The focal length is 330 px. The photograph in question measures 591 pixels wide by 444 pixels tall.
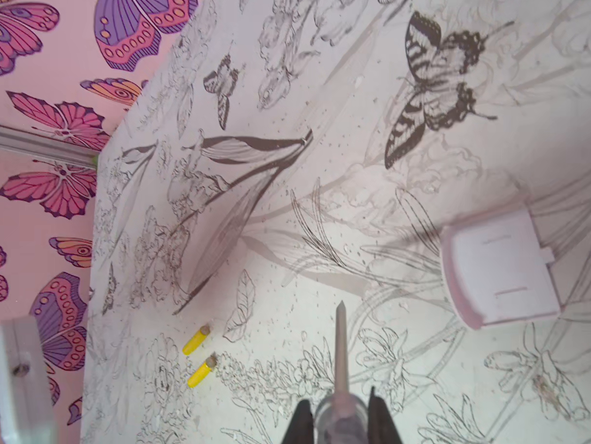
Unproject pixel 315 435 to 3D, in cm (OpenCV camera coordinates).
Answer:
(0.5, 5.0, 8.1)

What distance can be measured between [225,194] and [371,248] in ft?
0.644

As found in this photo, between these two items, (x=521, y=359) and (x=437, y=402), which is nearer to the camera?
(x=521, y=359)

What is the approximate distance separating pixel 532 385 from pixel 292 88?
0.839ft

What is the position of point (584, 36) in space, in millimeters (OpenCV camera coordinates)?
(127, -76, 130)

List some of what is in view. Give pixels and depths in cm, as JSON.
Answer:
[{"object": "white battery cover", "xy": [502, 269], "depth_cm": 14.1}]

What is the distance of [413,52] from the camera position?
0.197 m

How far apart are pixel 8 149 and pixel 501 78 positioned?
91.8cm

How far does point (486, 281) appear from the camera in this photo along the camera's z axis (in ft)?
0.477

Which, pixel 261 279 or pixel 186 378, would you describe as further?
pixel 186 378

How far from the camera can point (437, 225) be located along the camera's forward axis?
17.1 cm

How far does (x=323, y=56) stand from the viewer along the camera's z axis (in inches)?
10.33

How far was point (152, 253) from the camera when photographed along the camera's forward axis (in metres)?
0.483

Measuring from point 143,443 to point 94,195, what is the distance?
1.935 feet

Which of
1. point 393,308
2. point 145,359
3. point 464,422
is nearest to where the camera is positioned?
point 464,422

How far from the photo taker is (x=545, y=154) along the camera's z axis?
136mm

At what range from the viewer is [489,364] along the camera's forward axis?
0.143 meters

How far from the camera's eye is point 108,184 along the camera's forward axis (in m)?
0.709
